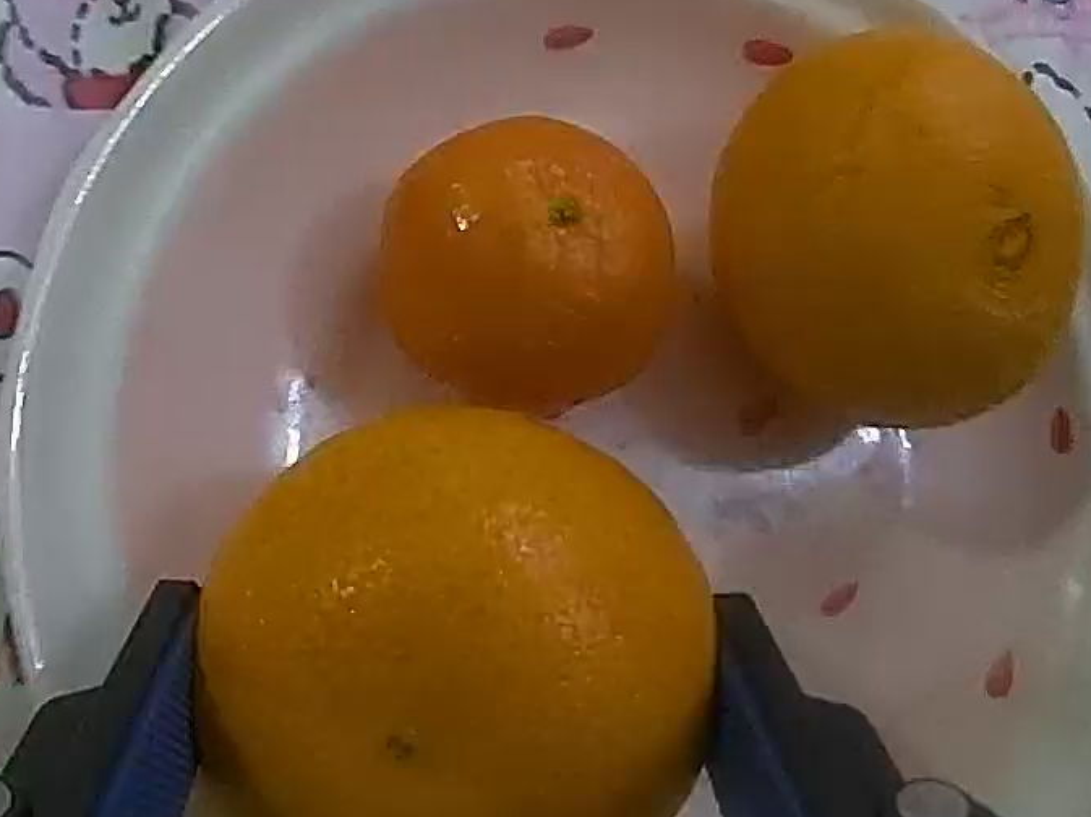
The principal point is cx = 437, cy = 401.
Relative to the camera, where is the small mandarin? Axes are x forward, y left, z up; units are mm. Answer: (130, -10, 12)
